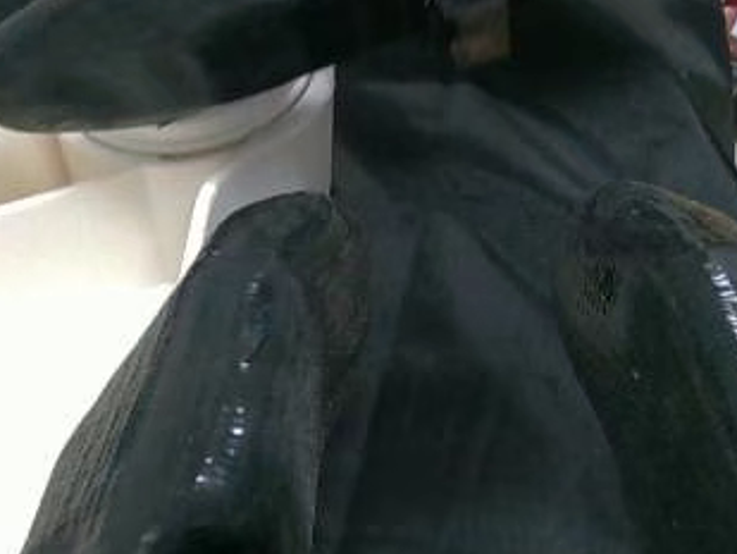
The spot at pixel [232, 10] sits 13.2 cm from the camera.
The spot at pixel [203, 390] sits 6.5 cm from the camera.
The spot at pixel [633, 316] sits 7.8 cm from the camera.
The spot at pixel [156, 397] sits 6.6 cm from the camera.
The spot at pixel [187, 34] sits 13.3 cm from the camera.
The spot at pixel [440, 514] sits 16.9 cm from the camera.
